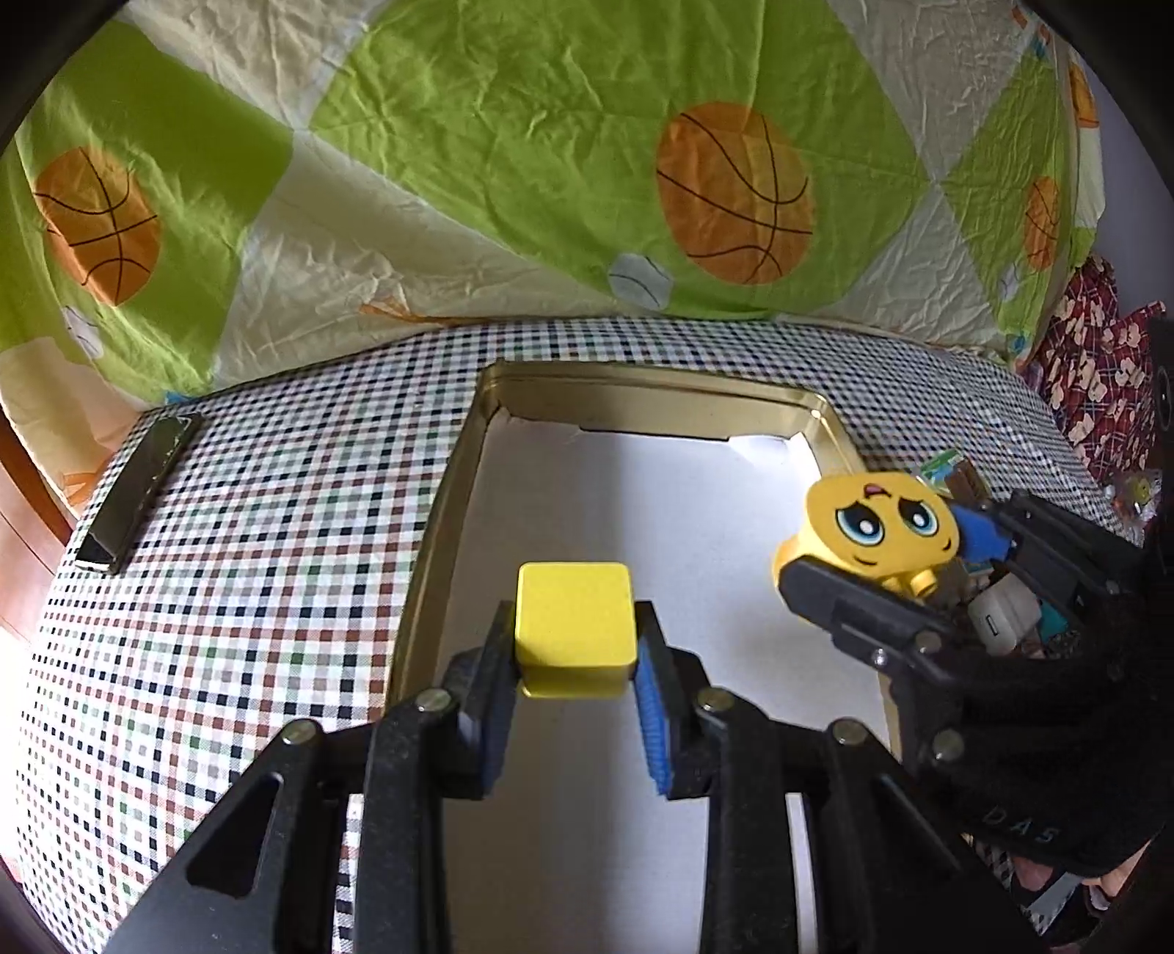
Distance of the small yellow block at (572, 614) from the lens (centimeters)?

10.4 cm

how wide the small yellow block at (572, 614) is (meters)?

0.028 m

